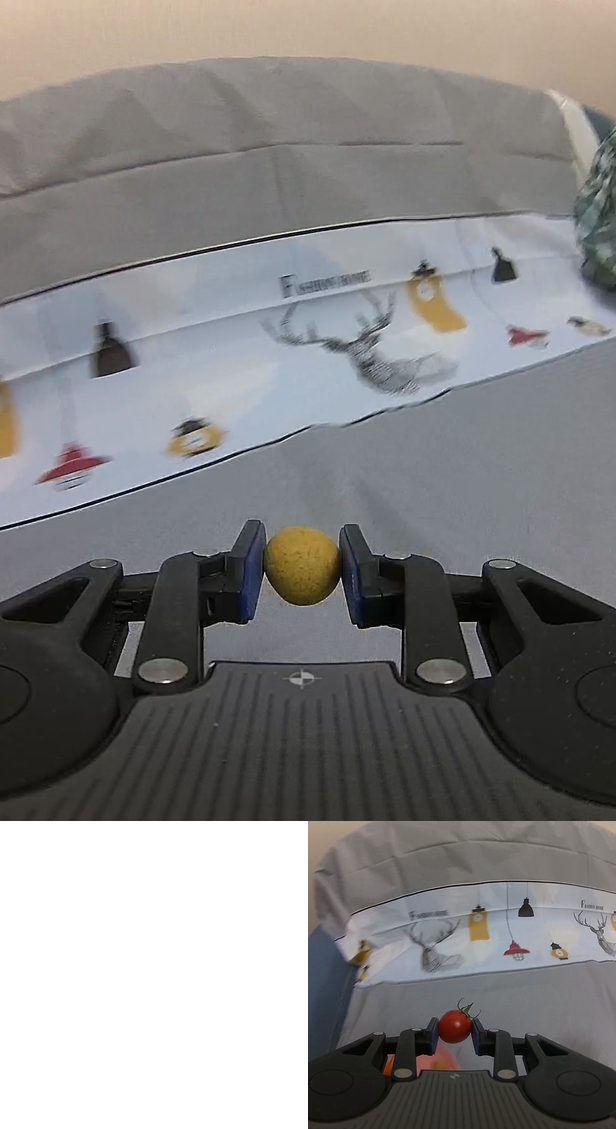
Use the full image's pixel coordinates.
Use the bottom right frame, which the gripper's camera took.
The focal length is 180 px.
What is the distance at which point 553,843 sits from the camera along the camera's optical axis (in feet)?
1.286

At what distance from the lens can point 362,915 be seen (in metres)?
0.457

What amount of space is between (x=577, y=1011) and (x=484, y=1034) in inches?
14.57

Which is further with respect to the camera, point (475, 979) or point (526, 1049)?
point (475, 979)

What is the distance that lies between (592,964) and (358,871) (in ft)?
2.507

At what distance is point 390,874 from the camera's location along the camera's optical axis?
414 mm

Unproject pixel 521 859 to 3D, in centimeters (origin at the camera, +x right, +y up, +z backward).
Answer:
(18.0, 35.0, -42.7)

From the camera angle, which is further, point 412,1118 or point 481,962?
point 481,962

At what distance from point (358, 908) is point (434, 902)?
0.776 ft

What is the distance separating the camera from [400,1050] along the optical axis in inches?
2.95

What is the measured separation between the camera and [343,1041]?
0.339m

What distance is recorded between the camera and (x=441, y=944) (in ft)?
1.730

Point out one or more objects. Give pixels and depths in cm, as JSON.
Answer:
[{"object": "cherry tomato", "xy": [454, 1029], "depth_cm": 12.9}, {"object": "patterned bedspread", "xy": [542, 973], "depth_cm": 44.2}, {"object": "grey bedsheet", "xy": [542, 996], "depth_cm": 39.7}]

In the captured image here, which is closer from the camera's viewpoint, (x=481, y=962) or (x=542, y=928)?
(x=481, y=962)

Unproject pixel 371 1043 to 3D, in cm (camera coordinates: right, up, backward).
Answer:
(-4.8, -3.6, -8.0)

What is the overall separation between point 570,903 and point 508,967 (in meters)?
0.366

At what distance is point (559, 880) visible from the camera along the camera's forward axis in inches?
18.43

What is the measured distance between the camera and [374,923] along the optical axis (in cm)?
48.7
